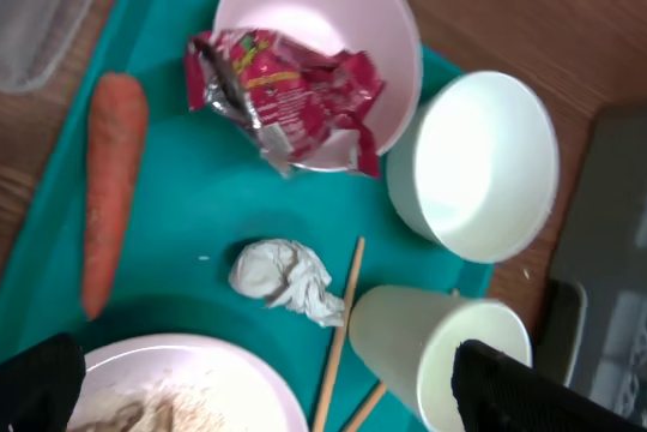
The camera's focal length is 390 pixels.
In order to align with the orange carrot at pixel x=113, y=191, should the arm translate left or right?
Left
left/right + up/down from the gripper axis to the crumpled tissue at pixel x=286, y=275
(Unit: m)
0.010 m right, 0.056 m down
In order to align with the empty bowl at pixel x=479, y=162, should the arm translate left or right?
Right
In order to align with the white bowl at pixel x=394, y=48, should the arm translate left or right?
Right
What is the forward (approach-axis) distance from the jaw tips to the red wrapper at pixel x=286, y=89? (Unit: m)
0.130 m
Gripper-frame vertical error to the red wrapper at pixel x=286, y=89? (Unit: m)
0.045 m up
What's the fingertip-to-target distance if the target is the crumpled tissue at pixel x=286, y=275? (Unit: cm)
12.8 cm
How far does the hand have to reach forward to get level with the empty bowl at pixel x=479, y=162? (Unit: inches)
8.1 in
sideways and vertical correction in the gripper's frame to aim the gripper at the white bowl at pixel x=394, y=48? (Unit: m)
0.069 m right, 0.062 m up
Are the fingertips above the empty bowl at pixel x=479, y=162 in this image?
No
